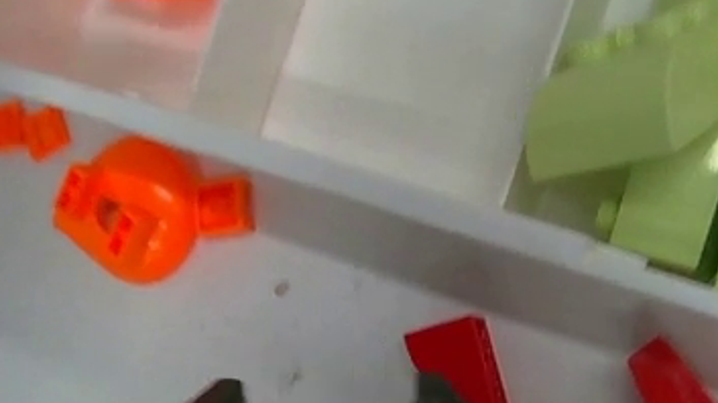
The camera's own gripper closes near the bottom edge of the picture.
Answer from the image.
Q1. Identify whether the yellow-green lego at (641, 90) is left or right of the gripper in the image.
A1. right

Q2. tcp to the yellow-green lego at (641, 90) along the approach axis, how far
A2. 4.5 centimetres

